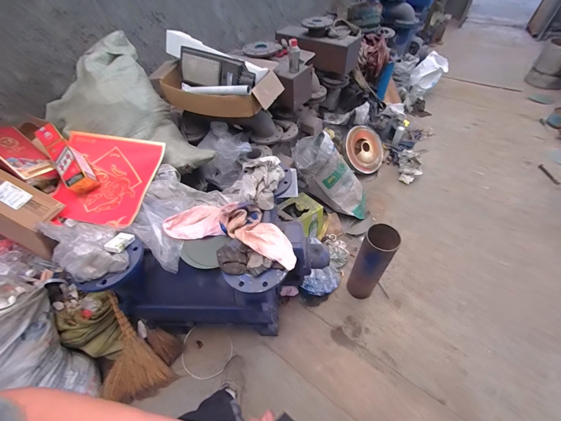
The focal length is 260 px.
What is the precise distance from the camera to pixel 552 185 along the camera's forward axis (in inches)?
78.76

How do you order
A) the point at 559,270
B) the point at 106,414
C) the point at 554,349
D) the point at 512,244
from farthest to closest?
the point at 512,244 → the point at 559,270 → the point at 554,349 → the point at 106,414

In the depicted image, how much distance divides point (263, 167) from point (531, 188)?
86.49 inches

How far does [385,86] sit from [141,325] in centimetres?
260.1

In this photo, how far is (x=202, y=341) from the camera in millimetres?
1404

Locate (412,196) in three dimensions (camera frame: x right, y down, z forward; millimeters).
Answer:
(1037, -112, 2016)

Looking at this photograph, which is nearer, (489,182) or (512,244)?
(512,244)

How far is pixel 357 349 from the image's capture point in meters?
1.35

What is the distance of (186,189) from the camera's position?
1.23 meters

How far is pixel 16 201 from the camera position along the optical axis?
3.271ft

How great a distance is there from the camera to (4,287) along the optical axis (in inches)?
38.48

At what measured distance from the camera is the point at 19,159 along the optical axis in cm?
103.6

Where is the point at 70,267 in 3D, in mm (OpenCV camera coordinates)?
(-694, 188, 848)

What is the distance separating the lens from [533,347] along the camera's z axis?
1.34 metres

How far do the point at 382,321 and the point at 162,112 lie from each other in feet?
5.61

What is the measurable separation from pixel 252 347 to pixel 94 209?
101.6 centimetres

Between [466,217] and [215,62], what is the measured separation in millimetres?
1938

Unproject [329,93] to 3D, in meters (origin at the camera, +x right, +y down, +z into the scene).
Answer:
(0.413, -0.988, 2.163)

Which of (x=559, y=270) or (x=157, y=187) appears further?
(x=559, y=270)

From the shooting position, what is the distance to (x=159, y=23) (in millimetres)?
1765

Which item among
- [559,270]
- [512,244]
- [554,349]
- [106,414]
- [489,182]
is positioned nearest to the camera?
[106,414]

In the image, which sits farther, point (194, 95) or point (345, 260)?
point (345, 260)

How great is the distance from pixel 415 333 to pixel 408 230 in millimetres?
681
